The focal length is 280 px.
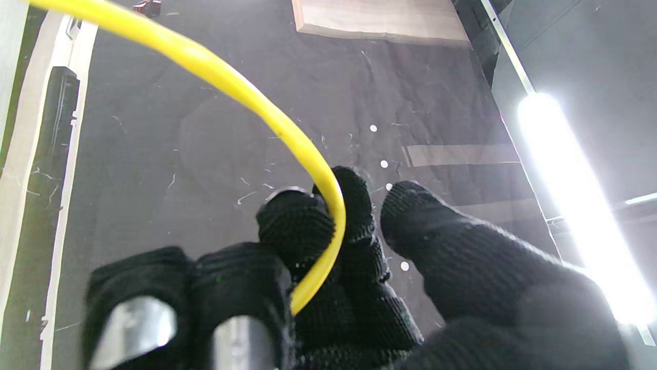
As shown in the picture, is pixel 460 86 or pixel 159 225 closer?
pixel 159 225

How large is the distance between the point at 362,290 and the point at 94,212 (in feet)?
1.746

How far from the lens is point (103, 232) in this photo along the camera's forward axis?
0.453 m

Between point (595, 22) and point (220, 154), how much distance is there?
1968 millimetres

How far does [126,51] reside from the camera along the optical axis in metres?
0.577

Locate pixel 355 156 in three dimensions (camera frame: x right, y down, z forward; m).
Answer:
(0.068, -0.064, 0.624)

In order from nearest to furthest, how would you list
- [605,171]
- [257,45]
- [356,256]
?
[356,256], [257,45], [605,171]

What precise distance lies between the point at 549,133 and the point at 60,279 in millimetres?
2007

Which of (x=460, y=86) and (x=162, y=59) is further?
(x=460, y=86)

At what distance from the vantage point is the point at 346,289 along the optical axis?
0.336 ft

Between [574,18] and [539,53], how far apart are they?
8.88 inches

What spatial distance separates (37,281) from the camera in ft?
1.336

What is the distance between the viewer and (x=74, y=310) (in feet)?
1.343

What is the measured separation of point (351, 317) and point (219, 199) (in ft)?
1.540

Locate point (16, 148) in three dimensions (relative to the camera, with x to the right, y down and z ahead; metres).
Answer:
(-0.505, -0.062, 0.449)

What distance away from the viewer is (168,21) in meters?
0.635

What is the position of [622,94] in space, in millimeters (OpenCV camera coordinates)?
(1448, -443, 1332)

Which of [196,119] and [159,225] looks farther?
[196,119]

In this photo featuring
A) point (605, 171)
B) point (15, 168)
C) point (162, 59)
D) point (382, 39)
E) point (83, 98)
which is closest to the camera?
point (15, 168)

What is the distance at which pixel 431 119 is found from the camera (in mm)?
721

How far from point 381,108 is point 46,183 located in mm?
668

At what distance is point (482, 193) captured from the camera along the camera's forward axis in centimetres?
67.8

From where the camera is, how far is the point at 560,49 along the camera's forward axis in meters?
1.580
